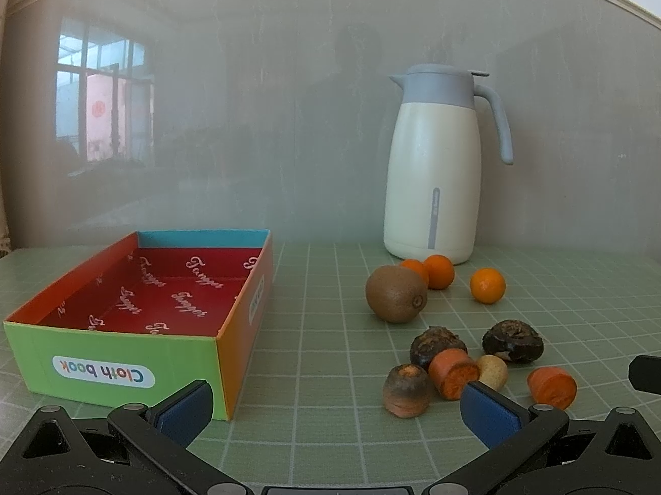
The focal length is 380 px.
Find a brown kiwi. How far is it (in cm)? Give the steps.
Position in the image: (395, 289)
Edge pixels: (365, 294), (427, 294)
Size in pixels = 427 - 365 = 62 px
Real size ≈ 5.5 cm
Distance = focal length × real size / size in pixels = 380 × 5.5 / 62 = 33.7 cm
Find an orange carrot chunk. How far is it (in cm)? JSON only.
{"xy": [550, 385], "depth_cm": 21.4}
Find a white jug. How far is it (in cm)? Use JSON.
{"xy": [435, 157], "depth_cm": 44.2}
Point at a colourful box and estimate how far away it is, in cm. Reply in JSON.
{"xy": [165, 309], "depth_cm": 34.5}
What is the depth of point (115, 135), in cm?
53.0
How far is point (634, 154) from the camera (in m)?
0.547
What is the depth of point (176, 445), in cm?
7.5
